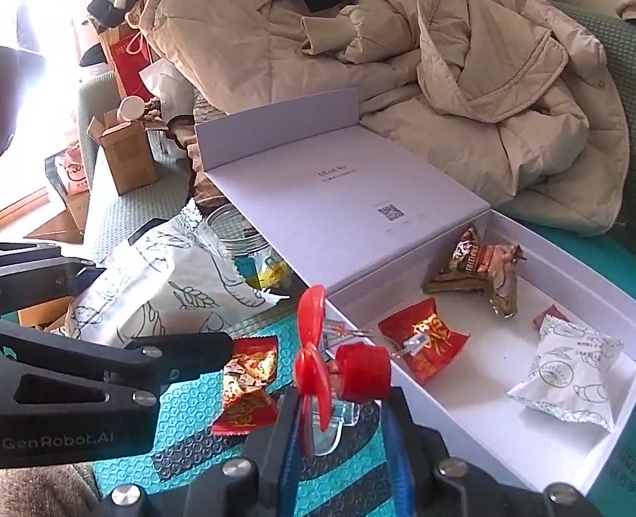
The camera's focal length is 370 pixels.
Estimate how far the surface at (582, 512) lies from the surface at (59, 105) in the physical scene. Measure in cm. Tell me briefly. From the surface at (59, 105) to the surface at (582, 512) it is 178.0 cm.
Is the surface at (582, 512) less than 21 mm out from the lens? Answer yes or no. no
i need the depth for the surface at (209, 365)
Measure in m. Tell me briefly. The distance from the camera to the surface at (209, 365) is 0.139 m.
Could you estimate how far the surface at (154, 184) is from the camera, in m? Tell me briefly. The surface at (154, 184) has a depth from the camera of 0.629 m.
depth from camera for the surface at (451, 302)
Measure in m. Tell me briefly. From where the picture was taken, the surface at (451, 302) is about 0.332 m away.
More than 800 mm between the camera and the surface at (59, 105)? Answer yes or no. yes
